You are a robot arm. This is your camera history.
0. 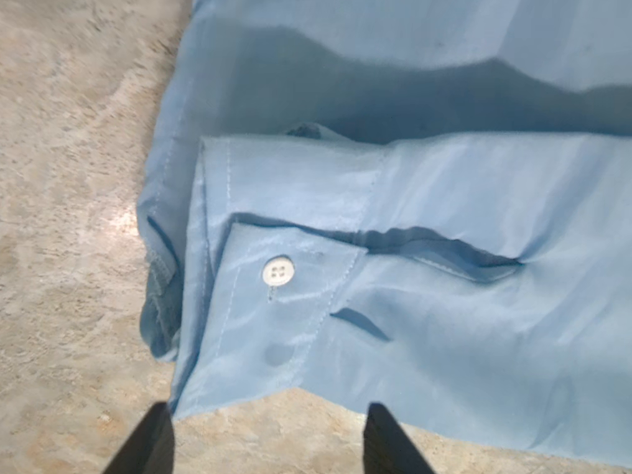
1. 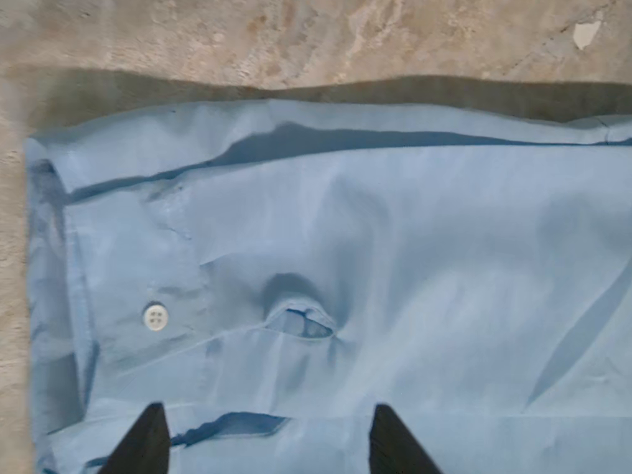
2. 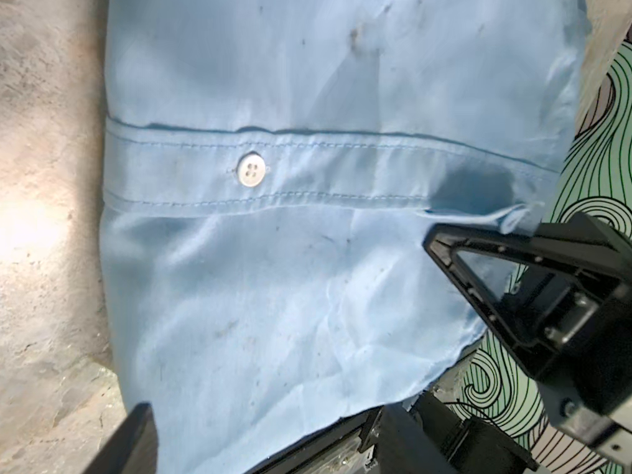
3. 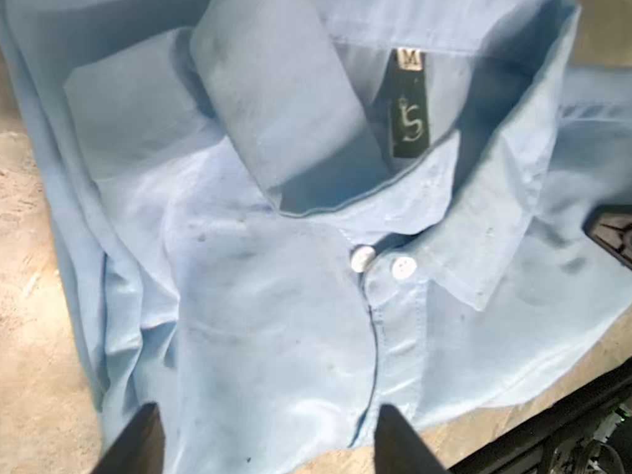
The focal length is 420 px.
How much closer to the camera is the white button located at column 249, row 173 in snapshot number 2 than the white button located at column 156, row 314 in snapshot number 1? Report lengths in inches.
2.6 in.
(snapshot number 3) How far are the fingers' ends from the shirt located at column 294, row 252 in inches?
Roughly 2.7 in.
